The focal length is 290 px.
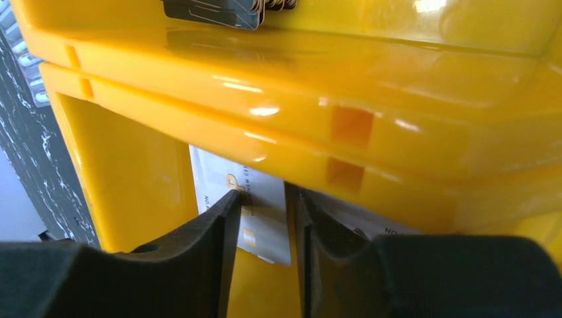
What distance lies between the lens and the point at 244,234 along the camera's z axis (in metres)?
0.156

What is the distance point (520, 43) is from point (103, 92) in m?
0.128

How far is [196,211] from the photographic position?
18.6 cm

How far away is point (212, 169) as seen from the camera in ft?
0.491

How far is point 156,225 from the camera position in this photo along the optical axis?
163 millimetres

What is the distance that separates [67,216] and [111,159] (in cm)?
45.1

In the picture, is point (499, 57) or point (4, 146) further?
point (4, 146)

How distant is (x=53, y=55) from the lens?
0.093 m

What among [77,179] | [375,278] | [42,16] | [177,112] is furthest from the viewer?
[77,179]

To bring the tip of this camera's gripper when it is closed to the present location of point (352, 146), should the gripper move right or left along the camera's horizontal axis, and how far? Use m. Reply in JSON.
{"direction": "right", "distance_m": 0.020}

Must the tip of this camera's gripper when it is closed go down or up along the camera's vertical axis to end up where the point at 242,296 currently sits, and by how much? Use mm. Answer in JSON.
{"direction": "down", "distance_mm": 54}

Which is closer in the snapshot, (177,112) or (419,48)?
(177,112)

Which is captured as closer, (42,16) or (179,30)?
(42,16)

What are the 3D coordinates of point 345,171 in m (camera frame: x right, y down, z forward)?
(0.011, 0.002, 0.052)

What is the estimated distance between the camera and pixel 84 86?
9.2cm

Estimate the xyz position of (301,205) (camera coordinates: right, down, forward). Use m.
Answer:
(0.008, 0.017, 0.116)

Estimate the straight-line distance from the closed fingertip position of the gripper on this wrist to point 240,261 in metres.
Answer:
0.042

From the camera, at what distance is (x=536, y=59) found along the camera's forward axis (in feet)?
0.276

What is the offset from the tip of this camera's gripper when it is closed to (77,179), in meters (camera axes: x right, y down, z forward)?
(-0.258, 0.005, 0.221)

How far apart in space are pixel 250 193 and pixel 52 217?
0.580 meters

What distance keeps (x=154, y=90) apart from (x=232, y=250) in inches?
2.92

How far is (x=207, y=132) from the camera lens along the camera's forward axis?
6.7 centimetres

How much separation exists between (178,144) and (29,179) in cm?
53.8

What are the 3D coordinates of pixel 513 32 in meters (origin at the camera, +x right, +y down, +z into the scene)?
(0.070, -0.039, 0.086)

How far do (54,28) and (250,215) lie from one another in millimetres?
108

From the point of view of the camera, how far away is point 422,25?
0.321 feet

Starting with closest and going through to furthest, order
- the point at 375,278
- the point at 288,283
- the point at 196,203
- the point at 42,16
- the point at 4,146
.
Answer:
the point at 375,278 < the point at 42,16 < the point at 288,283 < the point at 196,203 < the point at 4,146
